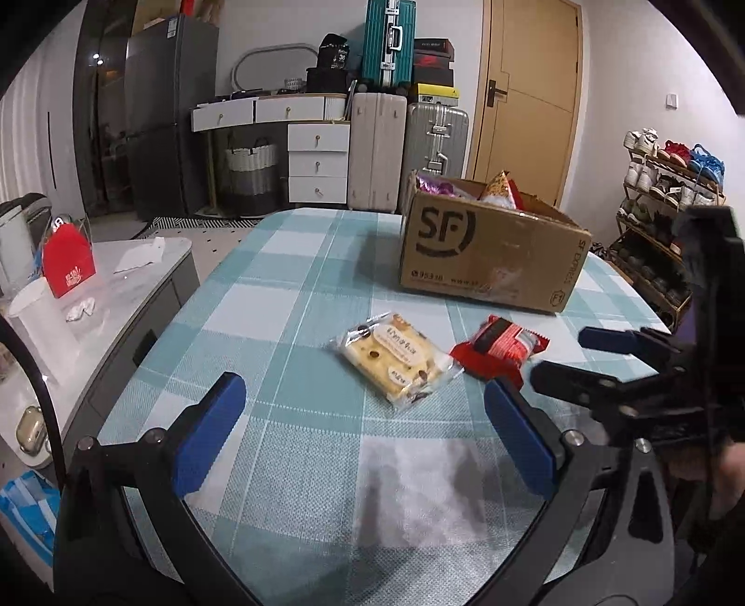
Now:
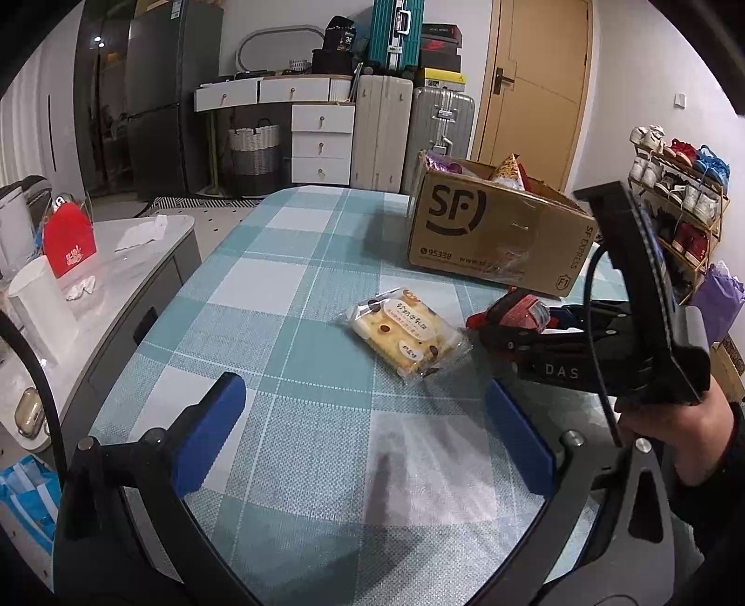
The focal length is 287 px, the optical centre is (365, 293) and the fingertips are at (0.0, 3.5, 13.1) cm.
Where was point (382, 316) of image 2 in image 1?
[372, 341]
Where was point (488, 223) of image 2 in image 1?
[478, 243]
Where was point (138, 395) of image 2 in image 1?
[137, 417]
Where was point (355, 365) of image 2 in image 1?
[345, 390]
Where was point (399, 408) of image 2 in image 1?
[388, 433]
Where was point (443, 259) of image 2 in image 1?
[434, 281]
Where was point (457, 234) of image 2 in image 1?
[448, 255]
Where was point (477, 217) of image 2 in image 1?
[467, 238]
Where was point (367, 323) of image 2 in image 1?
[356, 349]
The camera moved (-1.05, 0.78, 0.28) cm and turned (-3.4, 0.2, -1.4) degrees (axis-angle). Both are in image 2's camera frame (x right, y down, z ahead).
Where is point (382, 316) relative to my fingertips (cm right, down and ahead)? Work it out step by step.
In image 1: (372, 341)
Lens distortion: small
With the camera's turn undone = (372, 341) rotated by (3.4, -0.2, 1.4) degrees = (370, 324)
Parallax in x = 370 - 382 = -12 px
Pixels from centre = 370 - 365 = 5 px
Depth = (focal length * move right - pixels from centre * move ahead) / parallax = (287 * (-1.05) - 5 * 0.28) / (-12) = (-301.35 - 1.4) / (-12) = -302.75 / (-12) = 25.2 cm
Right of the camera = (x - centre x) * depth / focal length = (382 - 365) * 25.2 / 287 = 1.5 cm
Down from the camera = (y - centre y) * depth / focal length = (316 - 293) * 25.2 / 287 = 2.0 cm
From the fingertips = (right, down, depth) - fingertips = (1.5, 2.0, 25.2) - (0.0, 3.5, 13.1) = (1.5, -1.5, 12.1) cm
Between the fingers? no
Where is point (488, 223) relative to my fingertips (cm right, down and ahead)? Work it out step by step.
In image 1: (478, 243)
Lens distortion: small
With the camera's turn undone = (478, 243) rotated by (3.4, -0.2, 1.4) degrees = (480, 228)
Parallax in x = 480 - 488 = -8 px, too small to triangulate
Depth by eye ≈ 28.5 cm
Right of the camera ≈ 13.4 cm
Down from the camera ≈ -7.6 cm
From the fingertips = (right, down, depth) - fingertips = (13.4, -7.6, 28.5) - (0.0, 3.5, 13.1) = (13.4, -11.1, 15.4) cm
Between the fingers? no
